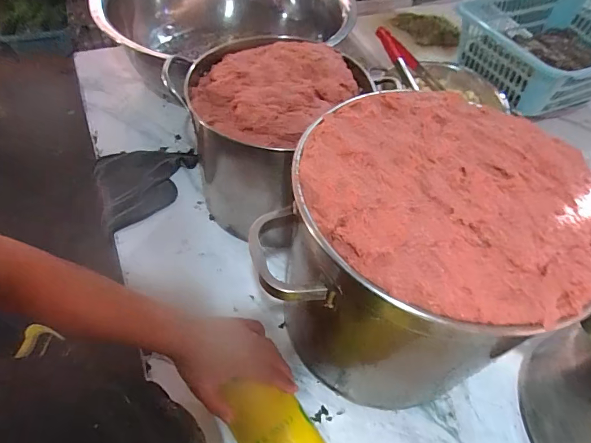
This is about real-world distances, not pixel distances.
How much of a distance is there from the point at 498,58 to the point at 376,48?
0.355m

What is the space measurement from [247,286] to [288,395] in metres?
0.210

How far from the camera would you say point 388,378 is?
1.741 ft

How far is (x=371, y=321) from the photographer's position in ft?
1.787

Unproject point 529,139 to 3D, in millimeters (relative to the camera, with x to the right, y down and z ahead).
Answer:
(237, -83, 414)

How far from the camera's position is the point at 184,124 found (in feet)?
2.766

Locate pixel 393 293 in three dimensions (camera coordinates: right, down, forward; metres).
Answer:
(0.074, 0.055, 0.307)

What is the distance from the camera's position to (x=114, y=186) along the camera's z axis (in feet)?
2.400

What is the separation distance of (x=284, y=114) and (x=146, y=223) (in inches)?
13.29

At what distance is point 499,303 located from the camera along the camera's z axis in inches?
12.03

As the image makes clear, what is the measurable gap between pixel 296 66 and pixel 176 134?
351 mm

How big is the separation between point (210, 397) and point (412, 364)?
25.5cm

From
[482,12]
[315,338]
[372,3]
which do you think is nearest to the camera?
[315,338]

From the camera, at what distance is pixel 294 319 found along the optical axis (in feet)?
2.022

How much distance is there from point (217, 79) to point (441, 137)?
1.163 ft

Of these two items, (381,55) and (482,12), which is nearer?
(482,12)

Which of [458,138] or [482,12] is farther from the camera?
[482,12]

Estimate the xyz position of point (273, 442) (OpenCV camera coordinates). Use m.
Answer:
(-0.025, 0.244, 0.442)

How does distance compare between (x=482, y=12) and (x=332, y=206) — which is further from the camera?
(x=482, y=12)

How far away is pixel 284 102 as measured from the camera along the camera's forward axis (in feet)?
1.770

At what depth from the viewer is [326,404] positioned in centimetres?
54.6

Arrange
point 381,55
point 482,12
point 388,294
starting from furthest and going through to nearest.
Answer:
point 381,55 → point 482,12 → point 388,294

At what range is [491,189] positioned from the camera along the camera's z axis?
0.348 m
